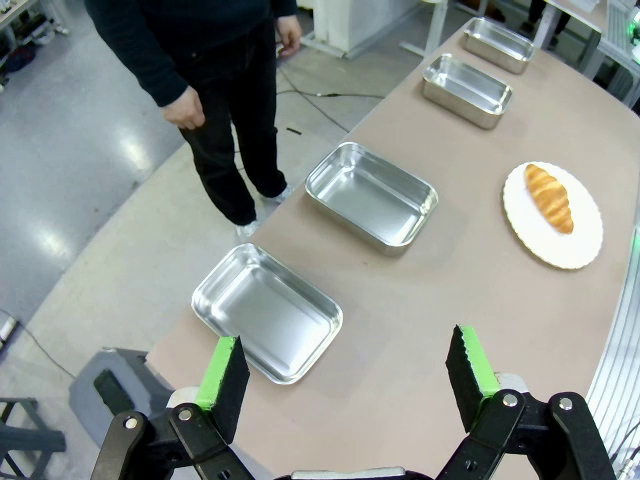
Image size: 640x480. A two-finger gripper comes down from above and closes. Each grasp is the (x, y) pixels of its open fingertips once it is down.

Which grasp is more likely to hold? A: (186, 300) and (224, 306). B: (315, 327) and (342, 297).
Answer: A

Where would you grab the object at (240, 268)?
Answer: [[268, 287], [295, 259]]

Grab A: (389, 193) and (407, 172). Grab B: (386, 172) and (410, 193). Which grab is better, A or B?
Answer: A

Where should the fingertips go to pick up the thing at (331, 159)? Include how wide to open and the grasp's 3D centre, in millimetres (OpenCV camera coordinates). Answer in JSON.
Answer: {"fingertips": [[340, 240], [356, 216]], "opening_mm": 48, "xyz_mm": [43, -26, 547]}

